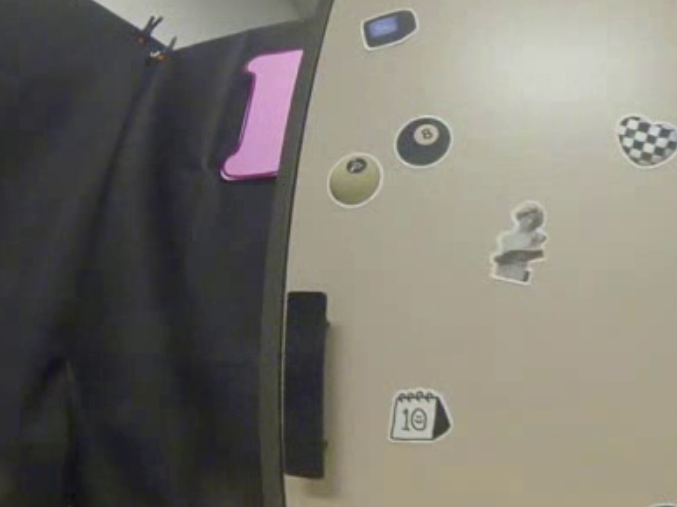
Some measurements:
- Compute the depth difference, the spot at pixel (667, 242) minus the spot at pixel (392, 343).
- Approx. -62 mm.
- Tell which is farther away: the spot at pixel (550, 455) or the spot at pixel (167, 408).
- The spot at pixel (167, 408).
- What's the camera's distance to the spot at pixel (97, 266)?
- Approx. 1248 mm.
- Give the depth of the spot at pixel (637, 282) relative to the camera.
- Approx. 340 mm.
